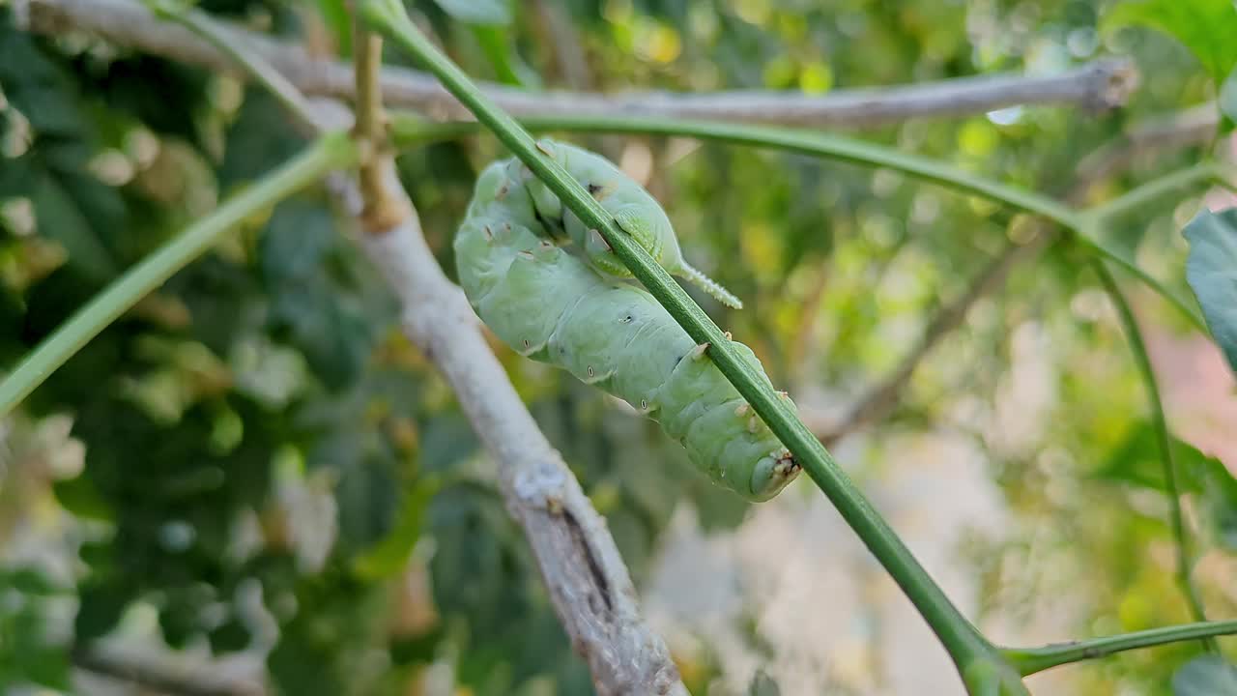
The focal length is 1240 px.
1. Does the green plant stem at (824,150) appear deeper in the image than the green leaf at (1151,465)?
no
2. Does pixel (1229,223) appear deeper in the image than the small twig at (1162,445)?
no
3. Does the curved branch at (526,472) appear deeper in the image than pixel (1231,58)?
no
4. Give me the range from the camera to pixel (48,195). Measure in m.
0.213 m
5. How far into the scene is pixel (319,301), counting from the camera (m)?
0.240 m
6. Quick check: how far is the small twig at (1162,445) from the green plant stem at (824,150) (m)?
0.065 m
7. If I drew a straight line from the curved branch at (526,472) to the green leaf at (1151,465), how long would it be (m)?
0.110 m
